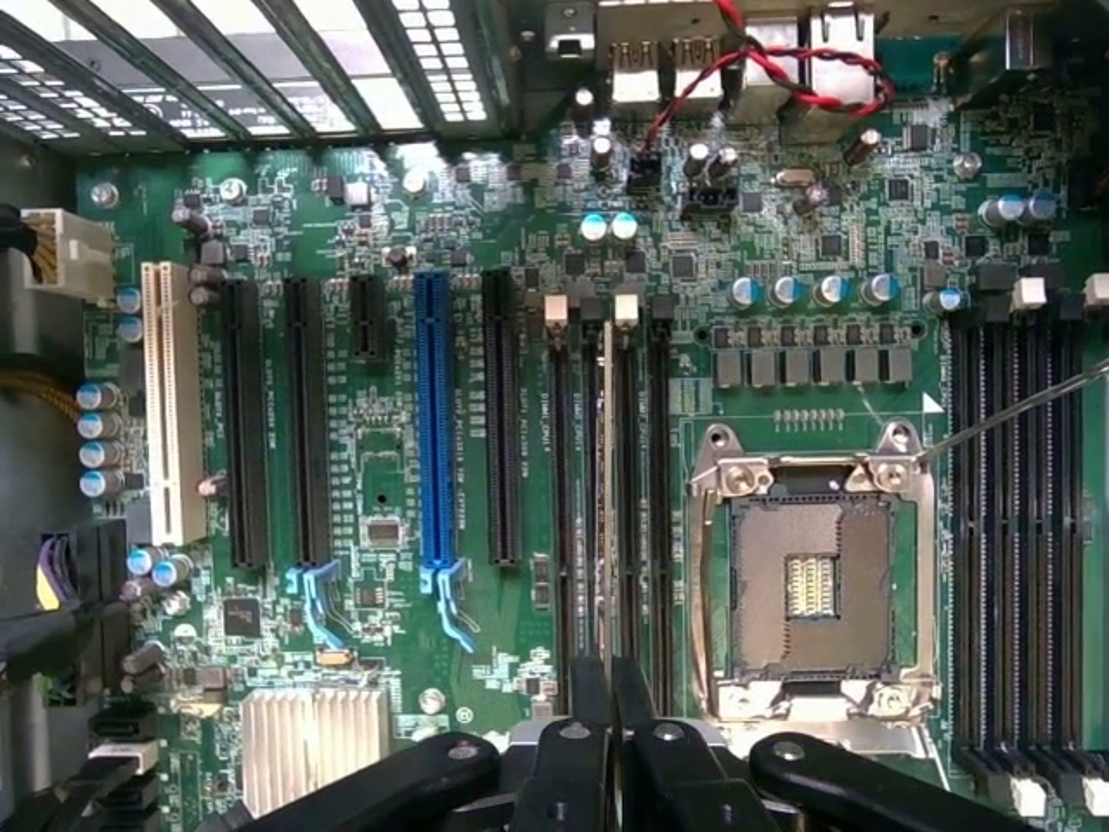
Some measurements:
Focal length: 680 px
[INFO] the square metal processor socket near (813, 581) width (real) (centimetres): 4.9
[INFO] the square metal processor socket near (813, 581) z distance from camera (centimetres): 21.4
